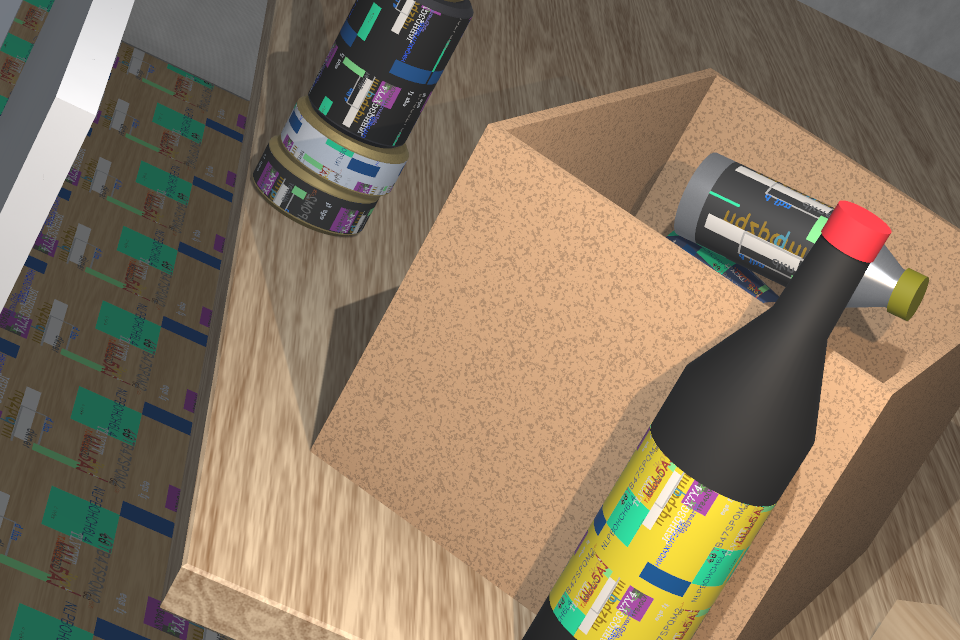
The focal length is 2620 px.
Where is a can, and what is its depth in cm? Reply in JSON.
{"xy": [340, 155], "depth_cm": 175.1}
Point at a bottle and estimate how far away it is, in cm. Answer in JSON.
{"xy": [779, 232], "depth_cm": 160.1}
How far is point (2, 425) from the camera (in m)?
3.201
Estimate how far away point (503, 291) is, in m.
1.422
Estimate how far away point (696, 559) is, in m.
1.327
